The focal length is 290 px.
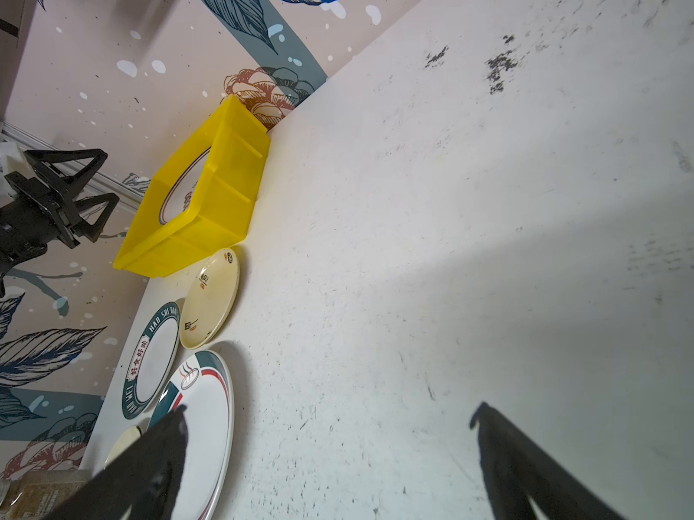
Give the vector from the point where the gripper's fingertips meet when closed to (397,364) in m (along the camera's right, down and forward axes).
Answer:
(0.044, 0.025, 0.131)

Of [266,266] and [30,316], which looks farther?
[30,316]

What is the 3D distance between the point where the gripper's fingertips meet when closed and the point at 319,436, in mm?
172

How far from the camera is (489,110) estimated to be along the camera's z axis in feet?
0.868

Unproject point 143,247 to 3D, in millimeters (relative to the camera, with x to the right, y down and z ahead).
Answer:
(-362, -22, 500)

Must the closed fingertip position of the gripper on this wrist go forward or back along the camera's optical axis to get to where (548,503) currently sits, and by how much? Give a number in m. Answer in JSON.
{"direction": "back", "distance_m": 0.029}

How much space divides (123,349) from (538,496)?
0.888 metres

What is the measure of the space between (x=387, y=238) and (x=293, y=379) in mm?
158

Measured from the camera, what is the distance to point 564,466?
15.2 cm

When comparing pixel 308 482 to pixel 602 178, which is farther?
pixel 308 482

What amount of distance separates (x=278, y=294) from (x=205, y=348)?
6.21 inches

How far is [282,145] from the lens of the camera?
0.522 metres

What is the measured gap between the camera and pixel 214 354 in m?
0.345

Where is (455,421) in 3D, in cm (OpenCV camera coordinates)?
(6.7, 9.5, 18.8)

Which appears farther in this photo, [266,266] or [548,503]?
[266,266]

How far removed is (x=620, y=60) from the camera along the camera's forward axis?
0.211m

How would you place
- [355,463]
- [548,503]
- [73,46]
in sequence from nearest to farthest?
[548,503], [355,463], [73,46]

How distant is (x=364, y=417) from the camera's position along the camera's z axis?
0.735ft

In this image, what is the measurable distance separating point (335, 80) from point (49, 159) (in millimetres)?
413

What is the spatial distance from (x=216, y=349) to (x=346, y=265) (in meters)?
0.232

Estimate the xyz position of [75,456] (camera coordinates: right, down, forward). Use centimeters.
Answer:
(-57.6, 38.8, 59.4)

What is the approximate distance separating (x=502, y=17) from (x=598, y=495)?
1.213ft

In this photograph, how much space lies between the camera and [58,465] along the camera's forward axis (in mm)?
573

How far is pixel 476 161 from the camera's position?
0.828 feet

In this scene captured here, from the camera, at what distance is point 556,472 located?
7.0cm

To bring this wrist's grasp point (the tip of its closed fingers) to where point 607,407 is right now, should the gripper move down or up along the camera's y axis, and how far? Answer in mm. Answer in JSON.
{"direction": "down", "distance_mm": 19}

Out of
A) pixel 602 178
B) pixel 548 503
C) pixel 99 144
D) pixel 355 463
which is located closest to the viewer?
pixel 548 503
